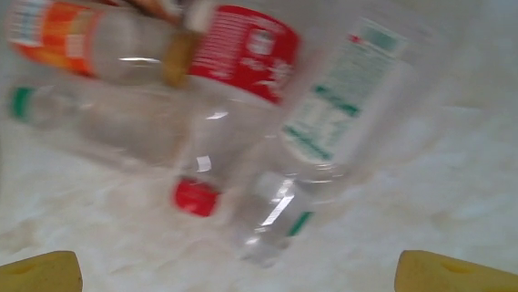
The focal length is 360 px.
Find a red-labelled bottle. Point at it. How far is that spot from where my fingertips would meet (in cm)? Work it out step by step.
Where the fingertips would meet: pixel (238, 269), depth: about 9.3 cm
Red-labelled bottle: pixel (238, 55), depth: about 20.3 cm
Ahead = object depth - fingertip depth = 20.3 - 9.3 = 11.0 cm
Right of the fingertips: about 0.1 cm
Down from the fingertips: about -8.0 cm
Distance = sqrt(ahead^2 + right^2 + down^2) = sqrt(11.0^2 + 0.1^2 + (-8.0)^2) = 13.6 cm
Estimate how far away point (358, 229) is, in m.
0.226
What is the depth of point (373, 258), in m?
0.221
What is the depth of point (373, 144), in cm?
22.9
